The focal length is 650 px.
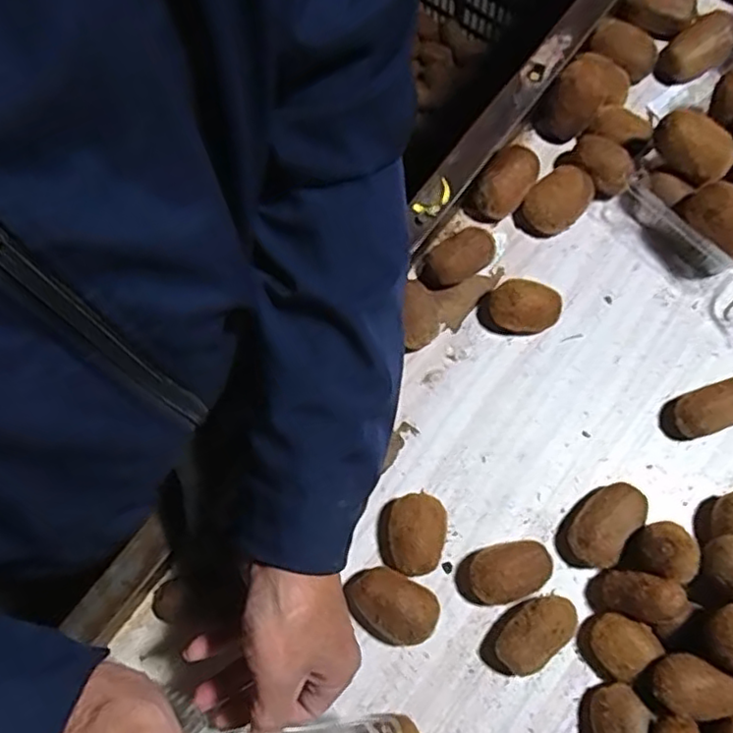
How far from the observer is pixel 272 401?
13.57 inches

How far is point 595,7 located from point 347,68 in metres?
0.407

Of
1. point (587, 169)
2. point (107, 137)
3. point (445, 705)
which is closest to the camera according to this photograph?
point (107, 137)

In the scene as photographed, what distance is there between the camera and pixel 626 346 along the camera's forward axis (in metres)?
0.538

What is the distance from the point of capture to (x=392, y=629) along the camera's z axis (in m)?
0.447

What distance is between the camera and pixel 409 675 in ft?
1.530

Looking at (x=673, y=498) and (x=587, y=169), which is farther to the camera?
(x=587, y=169)

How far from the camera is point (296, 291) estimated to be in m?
0.338

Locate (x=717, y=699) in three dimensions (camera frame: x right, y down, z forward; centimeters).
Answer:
(23.6, 22.3, 39.8)

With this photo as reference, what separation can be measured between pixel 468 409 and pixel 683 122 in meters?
0.270

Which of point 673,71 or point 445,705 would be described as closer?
point 445,705

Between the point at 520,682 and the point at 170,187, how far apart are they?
1.351 ft

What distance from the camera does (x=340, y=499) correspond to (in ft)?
1.114

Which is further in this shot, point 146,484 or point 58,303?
point 146,484

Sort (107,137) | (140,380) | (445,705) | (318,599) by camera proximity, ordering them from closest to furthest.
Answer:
(107,137) < (140,380) < (318,599) < (445,705)

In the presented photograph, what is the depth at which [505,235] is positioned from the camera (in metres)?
0.570

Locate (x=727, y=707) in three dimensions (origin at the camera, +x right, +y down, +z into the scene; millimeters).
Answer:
(242, 229, 397)

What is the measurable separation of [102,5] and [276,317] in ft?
0.528

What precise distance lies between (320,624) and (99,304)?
197 millimetres

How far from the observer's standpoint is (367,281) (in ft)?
1.115

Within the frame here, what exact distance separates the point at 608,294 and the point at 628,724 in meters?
0.339

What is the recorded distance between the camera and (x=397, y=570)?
468 millimetres

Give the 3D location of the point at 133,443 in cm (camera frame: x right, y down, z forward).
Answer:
(-10.8, 3.8, 31.0)
